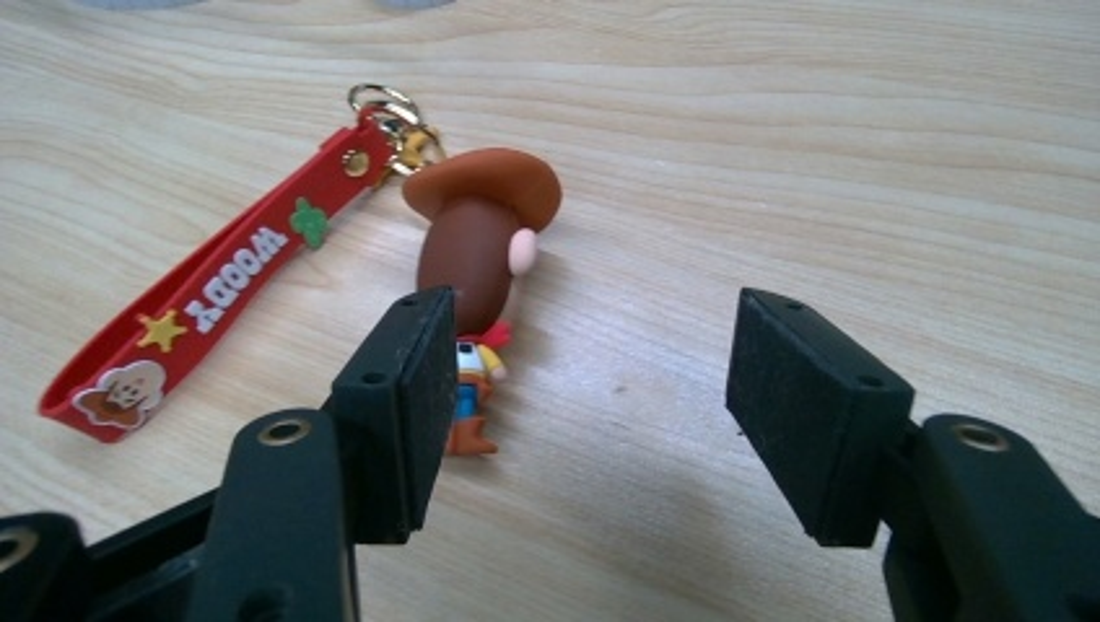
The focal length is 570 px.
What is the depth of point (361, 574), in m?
0.116
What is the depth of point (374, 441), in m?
0.069
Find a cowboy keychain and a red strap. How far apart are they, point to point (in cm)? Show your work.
Cowboy keychain: at (136, 361), depth ≈ 13.1 cm
Red strap: at (107, 390), depth ≈ 12.8 cm
Offset across the image ≈ 0.7 cm
Depth offset = 13.1 - 12.8 = 0.3 cm
Straight-line distance = √(offset across the image² + depth offset²) = √(0.7² + 0.3²) = 0.8 cm
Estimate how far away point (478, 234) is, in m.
0.122
